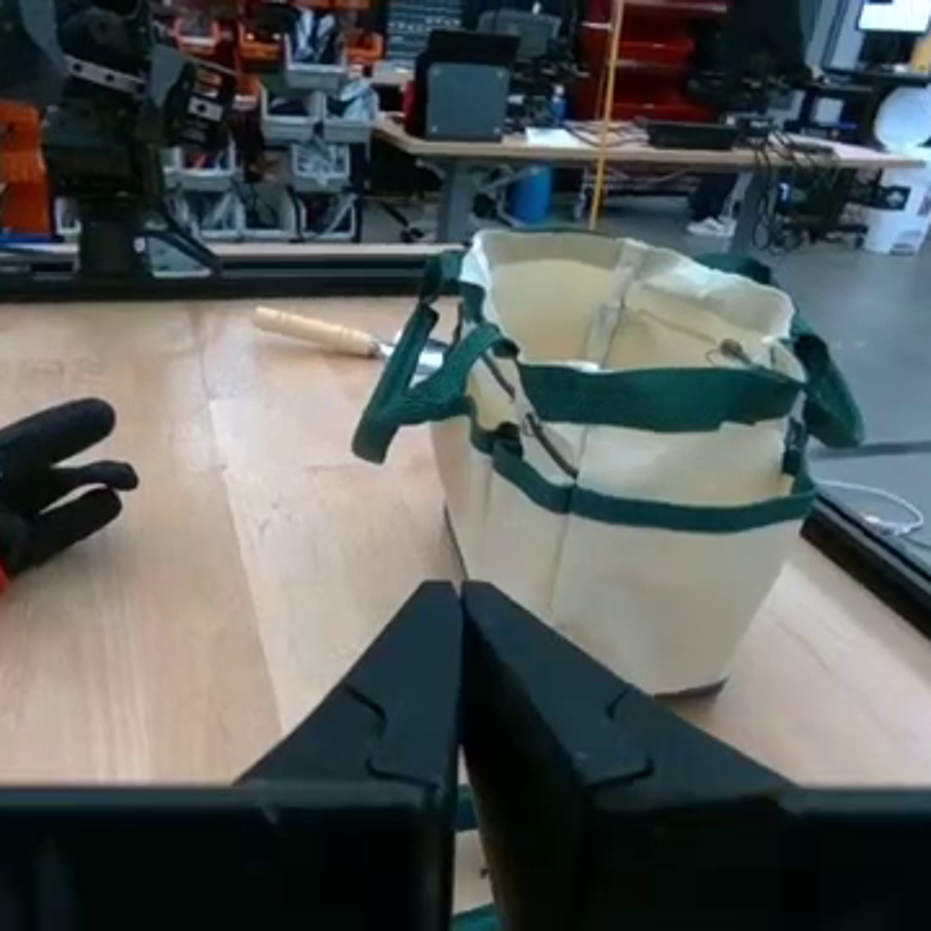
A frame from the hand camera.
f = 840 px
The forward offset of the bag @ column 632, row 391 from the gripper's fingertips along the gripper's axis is one hundred fifty-three millimetres.
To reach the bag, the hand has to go right.
